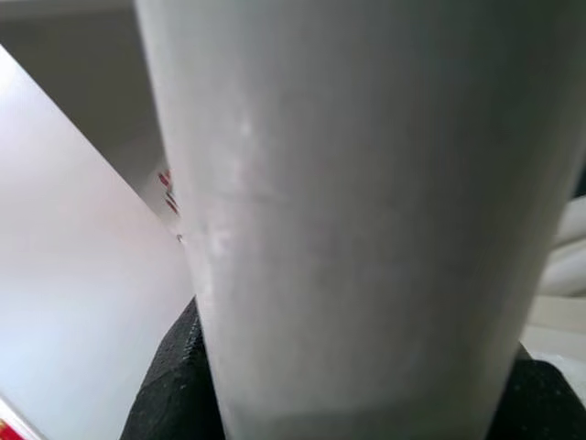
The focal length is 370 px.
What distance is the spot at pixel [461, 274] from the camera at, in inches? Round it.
Approximately 2 in.
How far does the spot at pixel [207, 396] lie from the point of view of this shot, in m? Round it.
Approximately 0.06 m.
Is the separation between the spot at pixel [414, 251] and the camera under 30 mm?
No.
